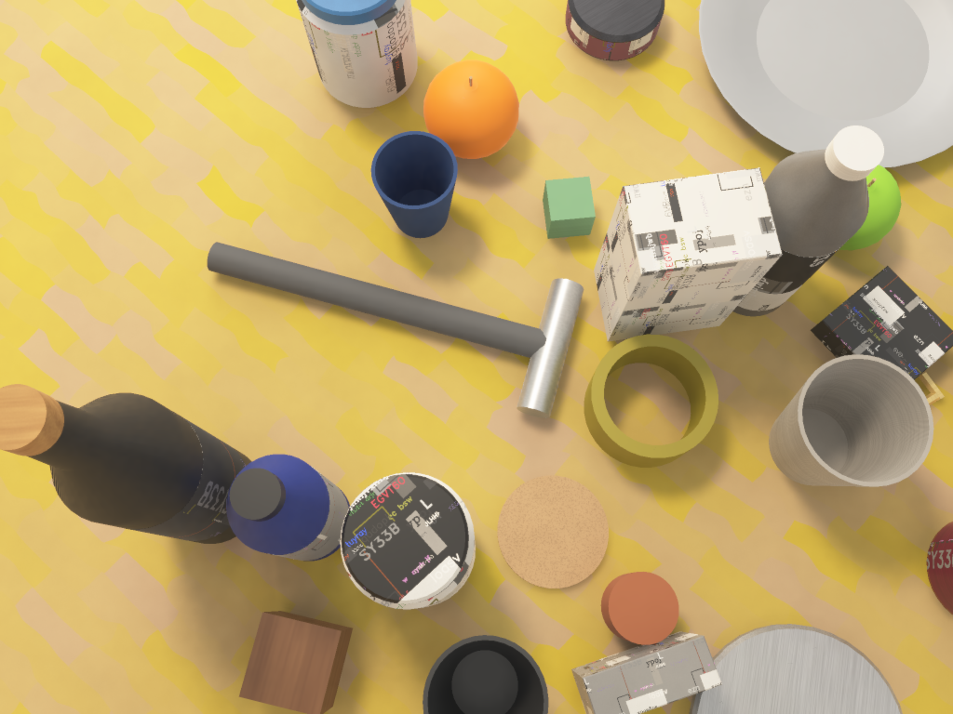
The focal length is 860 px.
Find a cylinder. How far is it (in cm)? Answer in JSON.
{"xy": [640, 607], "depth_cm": 61.2}
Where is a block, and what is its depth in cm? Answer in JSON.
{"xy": [569, 207], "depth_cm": 69.8}
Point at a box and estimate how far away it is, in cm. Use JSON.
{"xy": [887, 325], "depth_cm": 68.0}
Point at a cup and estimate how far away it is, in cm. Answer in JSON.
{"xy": [416, 181], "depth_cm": 72.8}
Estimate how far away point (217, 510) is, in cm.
57.9
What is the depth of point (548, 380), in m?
0.671
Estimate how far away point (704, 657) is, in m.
0.571
